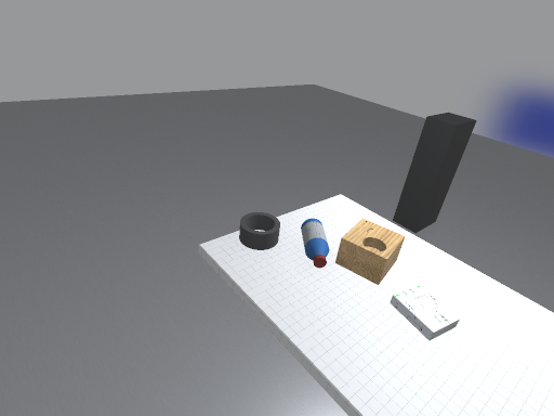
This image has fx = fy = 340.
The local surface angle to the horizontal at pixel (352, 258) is 90 deg.
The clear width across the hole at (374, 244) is 0.055 meters.
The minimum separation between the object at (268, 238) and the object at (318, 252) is 0.059 meters.
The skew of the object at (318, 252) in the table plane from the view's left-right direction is 88 deg.
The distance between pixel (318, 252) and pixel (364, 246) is 0.104 meters.
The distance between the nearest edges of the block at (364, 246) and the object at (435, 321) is 0.052 meters.
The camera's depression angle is 30 deg.
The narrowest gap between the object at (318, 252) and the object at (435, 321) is 0.155 meters.
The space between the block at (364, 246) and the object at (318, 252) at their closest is 0.020 meters.
